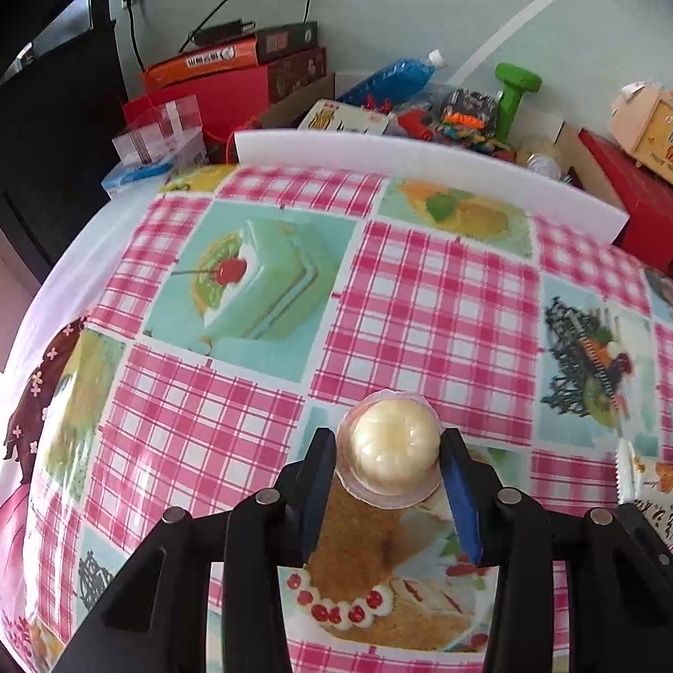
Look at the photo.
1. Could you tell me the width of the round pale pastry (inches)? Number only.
1.2
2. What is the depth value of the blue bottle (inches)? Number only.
13.9
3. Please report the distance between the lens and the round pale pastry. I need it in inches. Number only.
3.9
